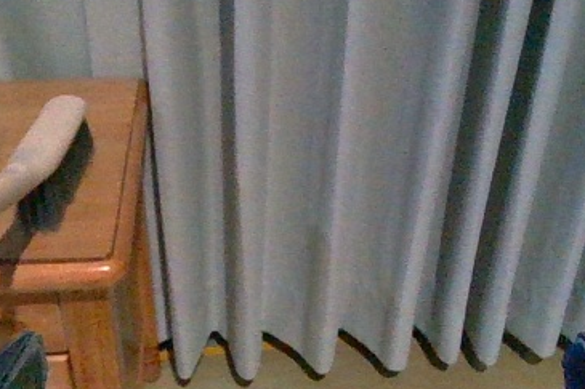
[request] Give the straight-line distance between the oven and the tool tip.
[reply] I can't tell, because I don't see any oven.
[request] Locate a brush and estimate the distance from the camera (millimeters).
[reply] <10, 183>, 432 millimeters
